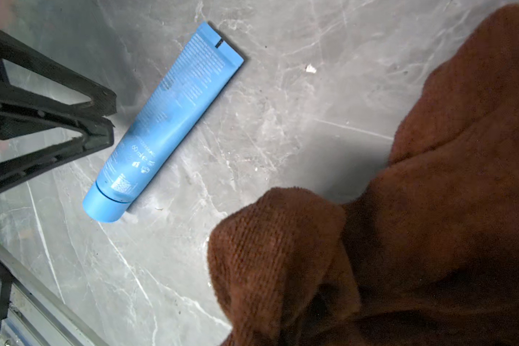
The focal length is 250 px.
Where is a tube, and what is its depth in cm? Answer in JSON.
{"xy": [207, 63], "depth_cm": 15.6}
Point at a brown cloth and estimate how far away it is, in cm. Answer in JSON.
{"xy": [444, 272], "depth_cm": 9.2}
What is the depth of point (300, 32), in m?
0.138
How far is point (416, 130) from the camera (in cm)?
10.0
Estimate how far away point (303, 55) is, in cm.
13.7
